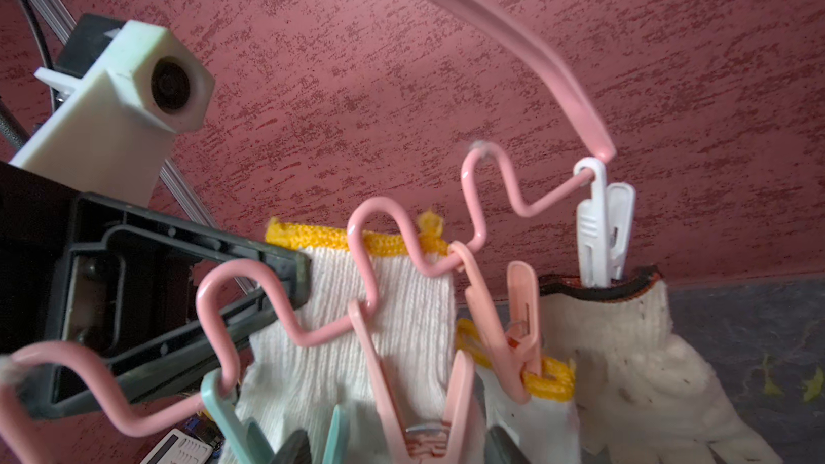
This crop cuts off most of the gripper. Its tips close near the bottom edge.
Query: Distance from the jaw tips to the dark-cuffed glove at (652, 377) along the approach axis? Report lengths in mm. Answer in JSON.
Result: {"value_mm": 84}
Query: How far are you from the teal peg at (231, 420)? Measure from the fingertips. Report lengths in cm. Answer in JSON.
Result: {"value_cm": 4.9}
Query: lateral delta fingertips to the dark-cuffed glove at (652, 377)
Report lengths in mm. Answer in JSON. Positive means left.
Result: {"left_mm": -146}
